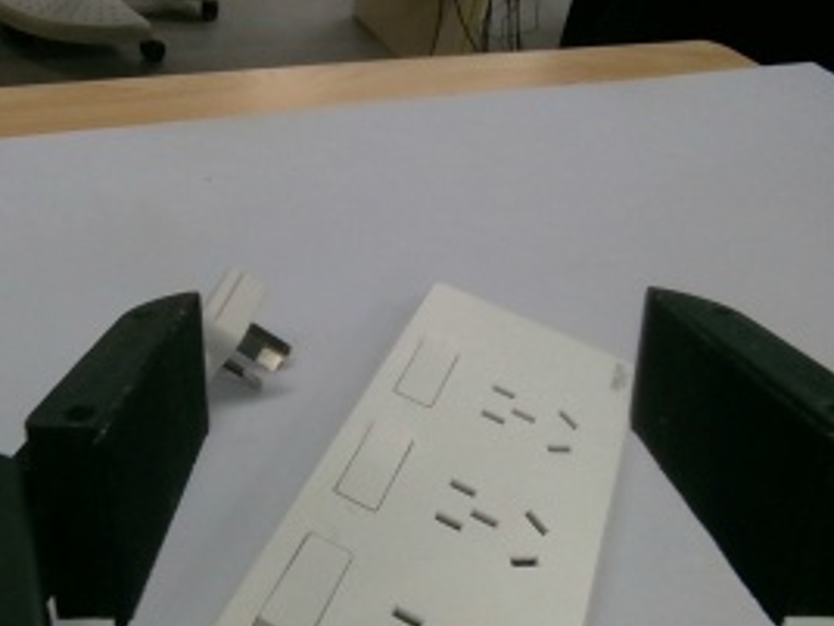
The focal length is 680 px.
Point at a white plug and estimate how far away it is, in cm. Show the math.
Position in the image: (244, 350)
Edge pixels: (245, 272), (245, 381)
Apparent size = 381 - 272 = 109 px
True size ≈ 4.0 cm
Depth = focal length * true size / apparent size = 680 * 4.0 / 109 = 25.0 cm
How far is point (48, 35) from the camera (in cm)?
154.7
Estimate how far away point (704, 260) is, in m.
0.354
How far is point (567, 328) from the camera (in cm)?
29.8
